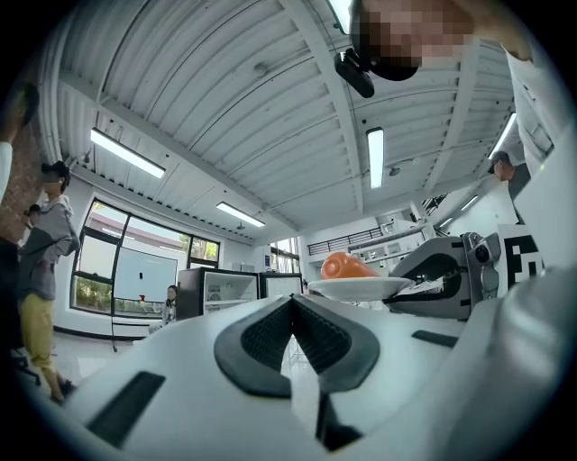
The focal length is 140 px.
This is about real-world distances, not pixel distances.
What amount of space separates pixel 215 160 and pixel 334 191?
7.433 feet

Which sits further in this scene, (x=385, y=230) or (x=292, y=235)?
(x=292, y=235)

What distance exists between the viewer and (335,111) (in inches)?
49.42

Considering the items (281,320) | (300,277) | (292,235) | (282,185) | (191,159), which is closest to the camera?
(281,320)

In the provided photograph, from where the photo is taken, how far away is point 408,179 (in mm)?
2381

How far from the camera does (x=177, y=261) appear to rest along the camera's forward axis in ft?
7.840

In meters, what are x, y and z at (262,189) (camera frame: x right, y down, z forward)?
(-0.503, -0.773, 2.487)

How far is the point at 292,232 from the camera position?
13.646ft

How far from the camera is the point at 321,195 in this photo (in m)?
2.851

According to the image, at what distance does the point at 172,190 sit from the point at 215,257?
93.51 inches

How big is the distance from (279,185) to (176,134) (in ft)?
5.929

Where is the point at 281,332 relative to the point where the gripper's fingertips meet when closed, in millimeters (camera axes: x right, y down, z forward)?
(-14, 21, -25)

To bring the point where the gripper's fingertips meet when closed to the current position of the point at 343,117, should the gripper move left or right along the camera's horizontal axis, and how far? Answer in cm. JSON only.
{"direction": "right", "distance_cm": 58.8}

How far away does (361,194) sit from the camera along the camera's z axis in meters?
2.578

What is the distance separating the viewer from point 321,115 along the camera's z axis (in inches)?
51.70

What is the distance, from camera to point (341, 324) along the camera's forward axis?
63 millimetres

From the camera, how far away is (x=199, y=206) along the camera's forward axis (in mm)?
2721

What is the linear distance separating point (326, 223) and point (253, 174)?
8.229ft

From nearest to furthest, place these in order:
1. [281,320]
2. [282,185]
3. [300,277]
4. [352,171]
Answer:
[281,320], [300,277], [352,171], [282,185]

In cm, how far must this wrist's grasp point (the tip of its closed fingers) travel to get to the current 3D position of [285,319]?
2.6

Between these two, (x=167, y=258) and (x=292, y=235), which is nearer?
(x=167, y=258)

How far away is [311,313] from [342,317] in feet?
0.069

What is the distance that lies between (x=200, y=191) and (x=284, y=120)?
1974 millimetres

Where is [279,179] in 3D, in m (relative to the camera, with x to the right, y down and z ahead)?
(-0.166, -0.890, 2.294)

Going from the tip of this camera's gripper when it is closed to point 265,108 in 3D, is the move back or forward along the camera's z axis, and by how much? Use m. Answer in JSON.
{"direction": "forward", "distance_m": 1.084}

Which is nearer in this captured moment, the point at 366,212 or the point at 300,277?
the point at 300,277

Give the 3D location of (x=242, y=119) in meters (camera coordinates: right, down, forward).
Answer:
(-0.546, -1.285, 1.267)
